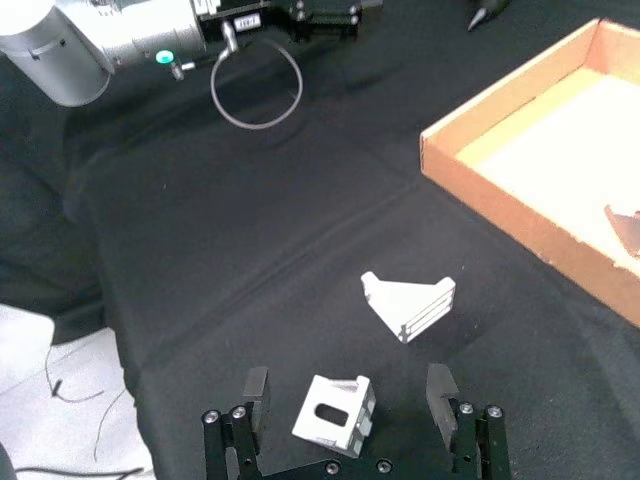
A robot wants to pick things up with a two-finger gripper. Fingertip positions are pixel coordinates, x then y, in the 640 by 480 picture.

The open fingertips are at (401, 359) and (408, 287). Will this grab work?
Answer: Yes

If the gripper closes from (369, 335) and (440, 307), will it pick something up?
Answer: No

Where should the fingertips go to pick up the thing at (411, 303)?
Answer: [[342, 296], [472, 329]]

